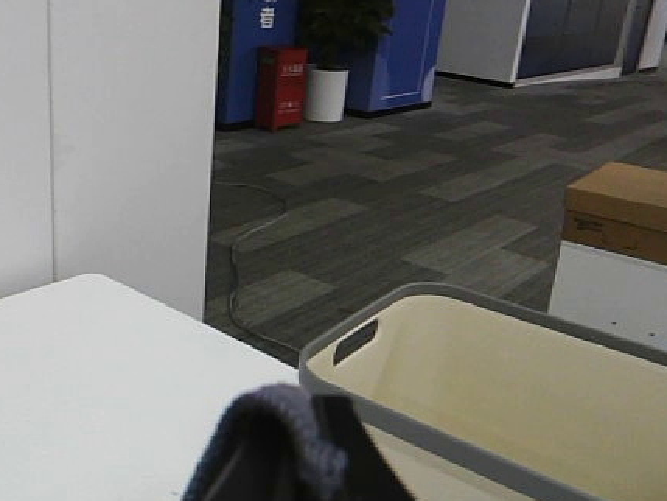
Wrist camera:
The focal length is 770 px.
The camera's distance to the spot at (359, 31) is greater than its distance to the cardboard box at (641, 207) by 3.76 metres.
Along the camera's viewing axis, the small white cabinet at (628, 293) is 2.07 metres out.
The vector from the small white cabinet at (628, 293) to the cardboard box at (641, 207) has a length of 0.23 metres.
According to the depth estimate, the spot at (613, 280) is 2.08 metres from the camera.
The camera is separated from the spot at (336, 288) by 3.03 metres.
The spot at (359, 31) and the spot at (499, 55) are 2.14 metres apart.
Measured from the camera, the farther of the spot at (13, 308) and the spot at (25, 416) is the spot at (13, 308).
